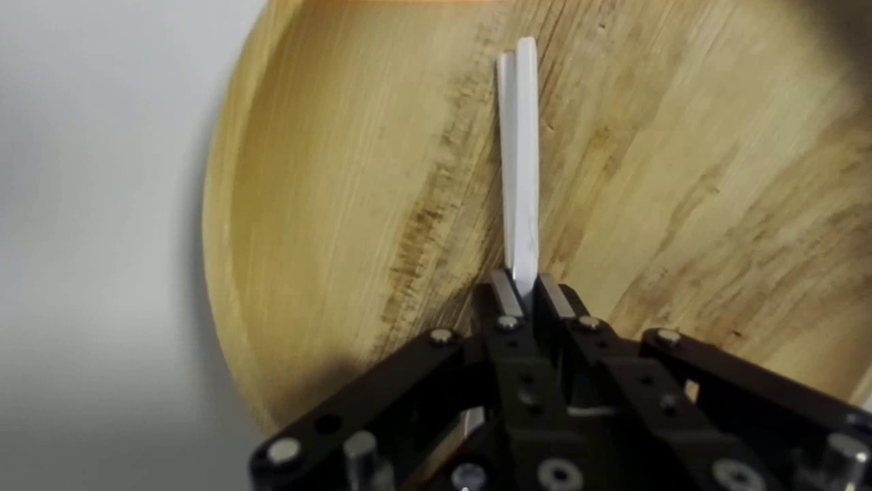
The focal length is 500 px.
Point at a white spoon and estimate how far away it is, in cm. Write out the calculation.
Location: (524, 163)
Edge pixels: (516, 42), (524, 299)
Apparent span = √((524 - 516)² + (299 - 42)²) = 257 px
True span ≈ 8.3 cm
Depth = focal length × true span / apparent span = 500 × 8.3 / 257 = 16.1 cm
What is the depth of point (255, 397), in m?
0.17
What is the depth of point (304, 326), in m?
0.18
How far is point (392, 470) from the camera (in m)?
0.10
